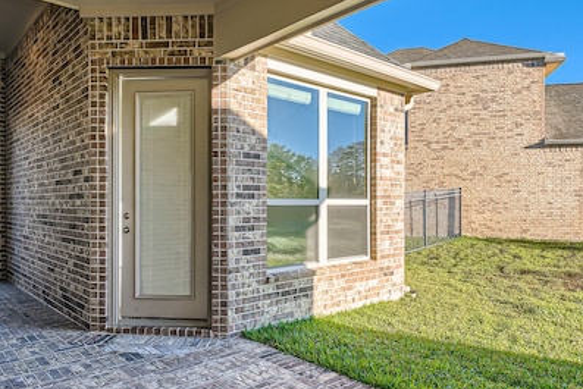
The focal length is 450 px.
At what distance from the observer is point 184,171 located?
170 inches

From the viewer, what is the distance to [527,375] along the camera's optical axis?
3.23 metres

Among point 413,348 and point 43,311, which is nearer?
point 413,348

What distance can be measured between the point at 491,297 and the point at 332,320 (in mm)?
2647

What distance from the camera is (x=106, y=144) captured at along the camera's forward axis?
423cm

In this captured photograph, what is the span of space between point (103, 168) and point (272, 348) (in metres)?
2.27

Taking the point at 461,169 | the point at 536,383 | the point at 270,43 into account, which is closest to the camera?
the point at 536,383

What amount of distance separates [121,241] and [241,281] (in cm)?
120

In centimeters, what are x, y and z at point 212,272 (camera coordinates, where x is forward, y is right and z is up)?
(417, -74, -73)

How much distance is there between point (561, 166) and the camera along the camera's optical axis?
12.8m

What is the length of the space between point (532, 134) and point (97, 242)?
1274 centimetres

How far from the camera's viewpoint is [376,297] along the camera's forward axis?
18.3 feet

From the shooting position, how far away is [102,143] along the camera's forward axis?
4.22 meters

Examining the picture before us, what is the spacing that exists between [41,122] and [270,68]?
9.76ft

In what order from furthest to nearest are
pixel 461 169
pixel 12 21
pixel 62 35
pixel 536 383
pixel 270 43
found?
pixel 461 169 > pixel 12 21 > pixel 62 35 > pixel 270 43 > pixel 536 383

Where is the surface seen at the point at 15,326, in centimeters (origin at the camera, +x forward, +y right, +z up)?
(434, -270, -130)

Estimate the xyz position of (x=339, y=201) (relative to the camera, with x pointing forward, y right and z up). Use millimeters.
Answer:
(5293, 569, -94)

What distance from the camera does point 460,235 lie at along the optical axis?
13.6m

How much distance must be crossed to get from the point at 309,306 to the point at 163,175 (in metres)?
2.05

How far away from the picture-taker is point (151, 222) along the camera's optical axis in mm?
4318

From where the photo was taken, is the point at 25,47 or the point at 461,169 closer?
the point at 25,47

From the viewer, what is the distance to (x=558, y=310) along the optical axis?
536 centimetres

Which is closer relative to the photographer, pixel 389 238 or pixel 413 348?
pixel 413 348
